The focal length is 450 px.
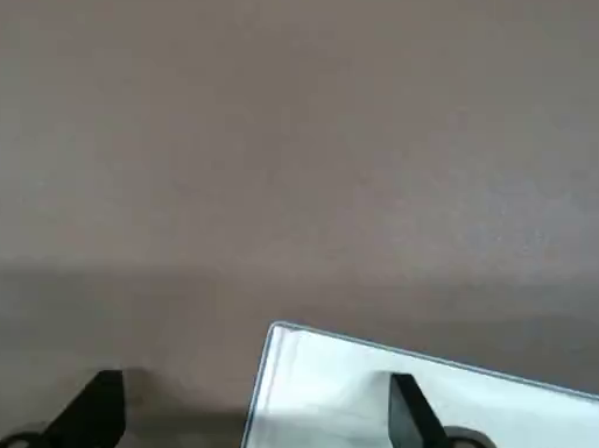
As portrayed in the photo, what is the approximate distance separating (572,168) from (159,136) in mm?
145

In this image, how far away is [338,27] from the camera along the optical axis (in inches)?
6.34

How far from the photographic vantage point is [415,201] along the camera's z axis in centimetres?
15.7

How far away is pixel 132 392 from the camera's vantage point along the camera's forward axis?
0.15m

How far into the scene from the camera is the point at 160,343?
150 mm

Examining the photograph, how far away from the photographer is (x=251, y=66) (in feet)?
0.52

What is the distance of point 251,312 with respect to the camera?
0.15 m

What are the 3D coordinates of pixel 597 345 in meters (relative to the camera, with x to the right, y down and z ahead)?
(0.101, 0.041, 0.156)

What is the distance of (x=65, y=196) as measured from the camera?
152mm

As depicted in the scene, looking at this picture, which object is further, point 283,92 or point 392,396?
point 283,92

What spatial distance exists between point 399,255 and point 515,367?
0.06 meters

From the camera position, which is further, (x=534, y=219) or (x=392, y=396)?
(x=534, y=219)

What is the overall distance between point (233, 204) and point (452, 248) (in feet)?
0.25

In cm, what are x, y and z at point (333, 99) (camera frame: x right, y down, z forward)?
(1.2, -4.3, 15.9)

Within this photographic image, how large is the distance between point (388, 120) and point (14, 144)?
130mm

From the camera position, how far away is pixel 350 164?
157mm

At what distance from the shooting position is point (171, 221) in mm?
153

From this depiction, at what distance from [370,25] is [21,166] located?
0.13 meters

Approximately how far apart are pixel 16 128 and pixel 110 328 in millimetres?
77

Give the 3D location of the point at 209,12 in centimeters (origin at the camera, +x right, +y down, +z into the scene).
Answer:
(-3.2, -7.5, 16.0)
